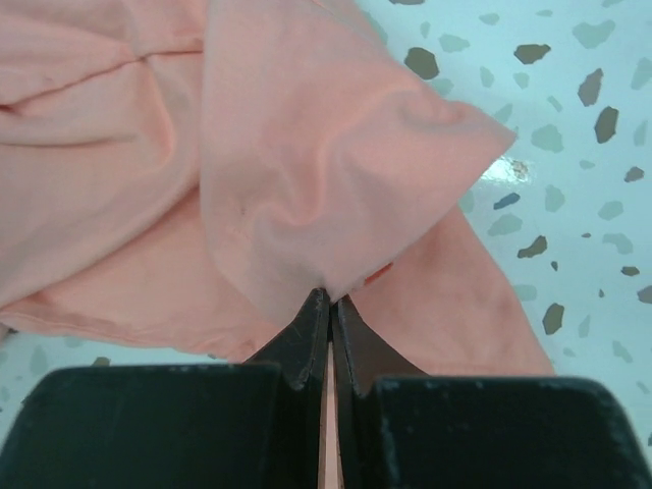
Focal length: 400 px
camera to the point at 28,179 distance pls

About 10.0 inches.

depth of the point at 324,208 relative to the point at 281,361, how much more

About 3.1 inches.

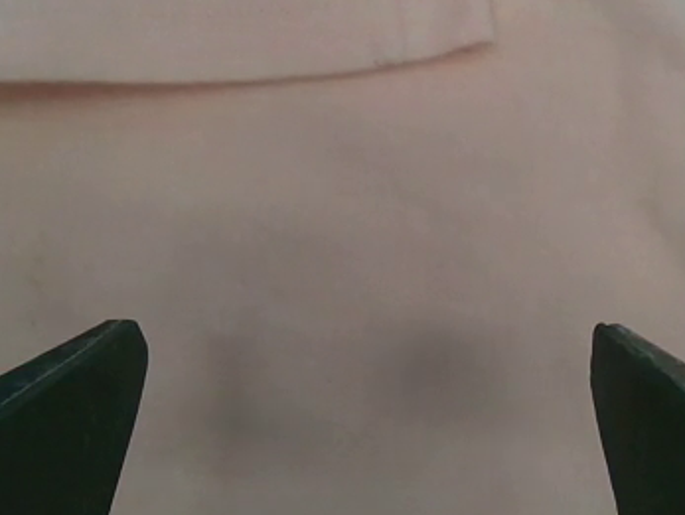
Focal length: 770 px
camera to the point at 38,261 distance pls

About 7.9 inches.

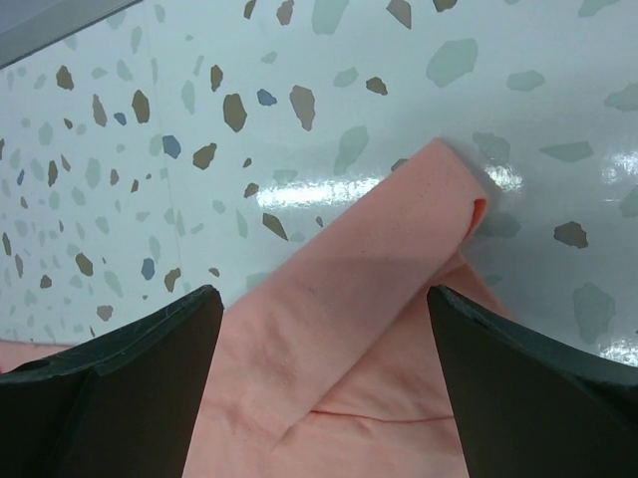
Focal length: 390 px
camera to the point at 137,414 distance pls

About 3.3 inches.

